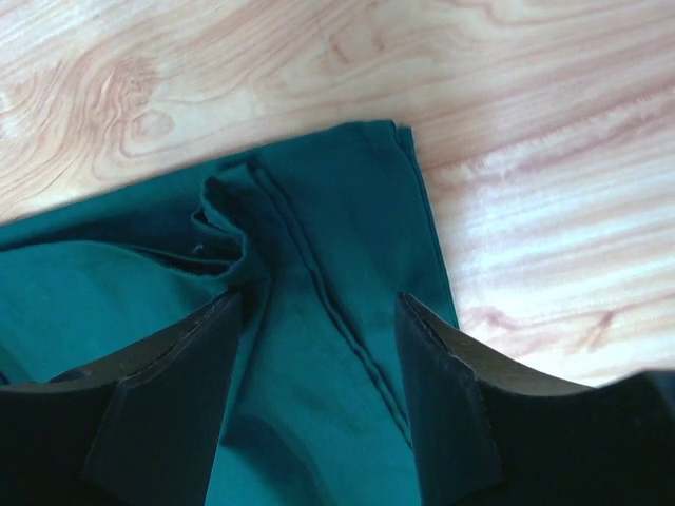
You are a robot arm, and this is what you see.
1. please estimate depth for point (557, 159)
12.9 cm
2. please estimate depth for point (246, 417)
19.0 cm
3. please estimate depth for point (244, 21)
12.6 cm
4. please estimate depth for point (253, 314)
16.4 cm
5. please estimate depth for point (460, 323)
15.8 cm
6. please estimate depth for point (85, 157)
15.1 cm
